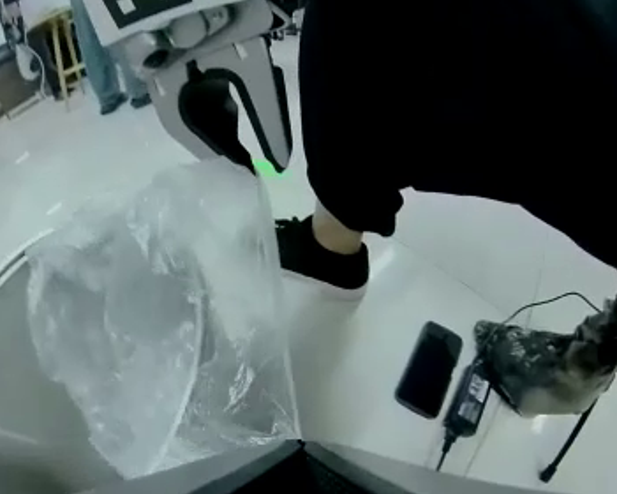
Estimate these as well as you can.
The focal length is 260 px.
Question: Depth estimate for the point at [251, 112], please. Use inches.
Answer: 7.6 in.

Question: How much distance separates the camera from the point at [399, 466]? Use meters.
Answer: 0.068 m.

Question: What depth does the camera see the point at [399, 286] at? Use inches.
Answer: 20.4 in.

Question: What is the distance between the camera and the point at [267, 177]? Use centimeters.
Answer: 76.4 cm.

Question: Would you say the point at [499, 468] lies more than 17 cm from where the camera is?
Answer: Yes.

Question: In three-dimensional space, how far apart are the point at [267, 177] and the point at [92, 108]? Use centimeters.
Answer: 161.6 cm.

